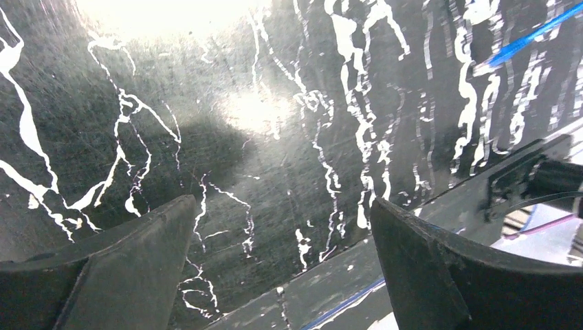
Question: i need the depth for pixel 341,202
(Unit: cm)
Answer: 25.8cm.

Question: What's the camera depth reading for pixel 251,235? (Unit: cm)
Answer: 22.3cm.

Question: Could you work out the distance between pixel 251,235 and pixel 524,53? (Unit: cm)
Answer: 35.7cm.

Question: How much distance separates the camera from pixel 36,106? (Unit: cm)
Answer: 14.1cm.

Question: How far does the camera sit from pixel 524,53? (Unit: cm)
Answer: 32.7cm.

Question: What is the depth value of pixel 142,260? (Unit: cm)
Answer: 9.6cm.

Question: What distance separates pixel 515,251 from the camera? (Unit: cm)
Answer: 47.9cm.

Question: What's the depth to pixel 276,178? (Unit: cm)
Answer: 21.9cm.

